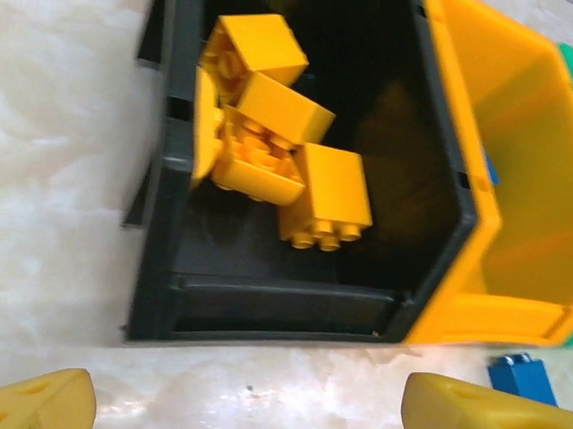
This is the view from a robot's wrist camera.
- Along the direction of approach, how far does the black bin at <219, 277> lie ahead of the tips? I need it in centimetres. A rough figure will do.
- 5 cm or so.
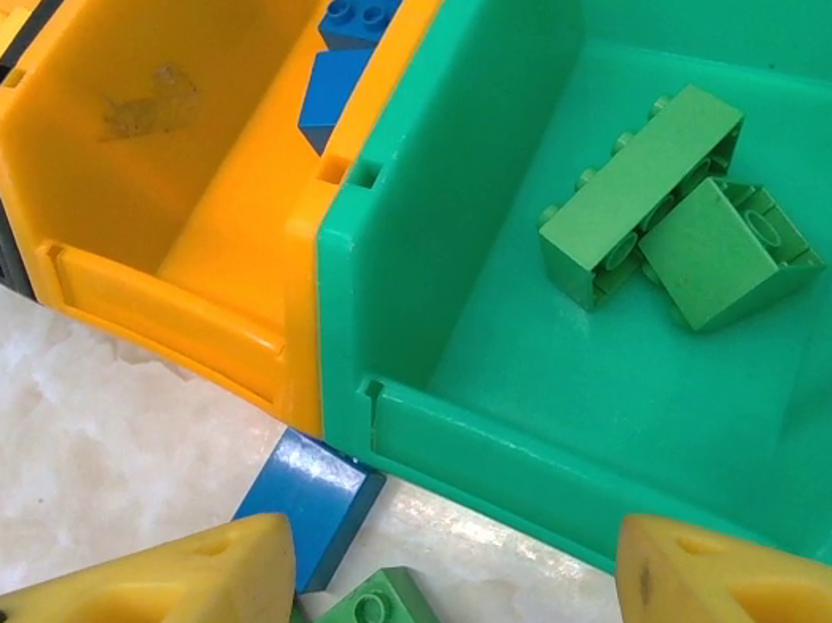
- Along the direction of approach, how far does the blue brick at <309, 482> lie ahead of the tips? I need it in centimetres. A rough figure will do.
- 8 cm or so.
